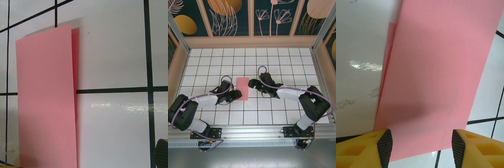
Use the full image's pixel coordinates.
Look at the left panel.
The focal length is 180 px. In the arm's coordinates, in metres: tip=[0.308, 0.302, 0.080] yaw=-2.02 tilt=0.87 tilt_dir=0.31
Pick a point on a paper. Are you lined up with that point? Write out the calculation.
Paper: pixel (46, 109)
Spot straight below the gripper: (127, 133)
Gap right in the picture ≈ -0.096 m
Gap up in the picture ≈ 0.019 m
Picture right, in the arm's axes = (cos(yaw), sin(yaw)) = (cos(-2.02), sin(-2.02)) = (-0.434, -0.901)
Picture up, in the arm's axes = (-sin(yaw), cos(yaw)) = (0.901, -0.434)
Move = gap right × picture right + gap up × picture up = -0.096 × (-0.434, -0.901) + 0.019 × (0.901, -0.434) = (0.059, 0.078) m
New position = tip + move = (0.308, 0.302) + (0.059, 0.078) = (0.367, 0.380) m
Length of the move = √(0.059² + 0.078²) = 0.098 m
Lined up (within 0.02 m)? 0.098 ≥ 0.02, so no
